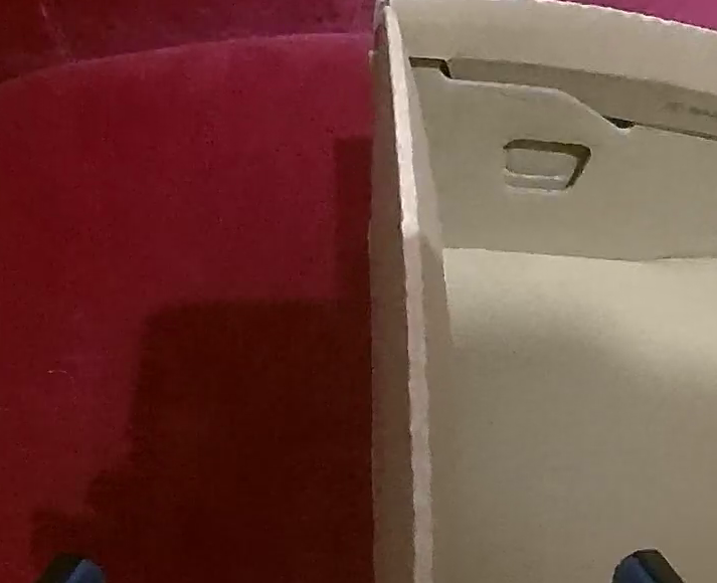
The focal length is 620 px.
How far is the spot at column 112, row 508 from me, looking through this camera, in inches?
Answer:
I'd say 7.6 inches.
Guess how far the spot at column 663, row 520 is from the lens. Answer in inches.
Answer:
About 7.6 inches from the camera.
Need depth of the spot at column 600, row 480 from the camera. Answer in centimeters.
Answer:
The spot at column 600, row 480 sits about 20.0 centimeters away.
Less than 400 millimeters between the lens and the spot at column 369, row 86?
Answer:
Yes.
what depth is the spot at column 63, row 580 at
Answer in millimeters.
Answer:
87 millimeters or so.
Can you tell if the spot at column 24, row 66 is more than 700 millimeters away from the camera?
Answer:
No.
